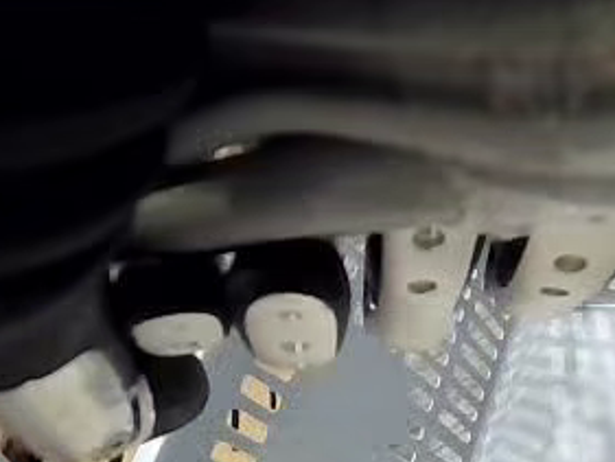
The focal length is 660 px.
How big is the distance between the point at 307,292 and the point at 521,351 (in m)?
0.256

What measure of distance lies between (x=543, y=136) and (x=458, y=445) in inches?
9.95

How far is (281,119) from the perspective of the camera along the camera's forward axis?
6.9 centimetres

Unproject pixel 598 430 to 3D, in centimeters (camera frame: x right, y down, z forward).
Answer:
(12.7, 8.6, 28.1)

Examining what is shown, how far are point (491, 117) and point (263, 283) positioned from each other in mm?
41

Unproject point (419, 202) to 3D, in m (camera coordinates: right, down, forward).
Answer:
(0.012, -0.003, 0.075)

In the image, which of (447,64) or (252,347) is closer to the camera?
(447,64)

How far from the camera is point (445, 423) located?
0.283m

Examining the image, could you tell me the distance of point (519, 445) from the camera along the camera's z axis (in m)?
0.293

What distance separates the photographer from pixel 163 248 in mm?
88

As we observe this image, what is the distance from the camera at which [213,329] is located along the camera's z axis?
0.322 ft

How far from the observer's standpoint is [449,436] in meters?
0.284

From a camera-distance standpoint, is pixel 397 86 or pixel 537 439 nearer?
pixel 397 86

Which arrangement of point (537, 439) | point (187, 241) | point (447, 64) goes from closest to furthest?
1. point (447, 64)
2. point (187, 241)
3. point (537, 439)

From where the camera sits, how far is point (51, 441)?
97 millimetres

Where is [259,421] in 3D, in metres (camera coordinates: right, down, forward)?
(-0.014, 0.057, 0.195)

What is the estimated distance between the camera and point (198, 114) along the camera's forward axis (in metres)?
0.070

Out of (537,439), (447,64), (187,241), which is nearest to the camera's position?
(447,64)

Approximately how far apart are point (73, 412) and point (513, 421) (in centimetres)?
25.6

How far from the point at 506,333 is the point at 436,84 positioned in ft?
0.945

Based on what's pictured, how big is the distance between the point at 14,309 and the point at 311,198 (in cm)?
3.5

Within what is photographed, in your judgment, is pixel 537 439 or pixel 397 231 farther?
pixel 537 439

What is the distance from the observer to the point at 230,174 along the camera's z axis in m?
0.078
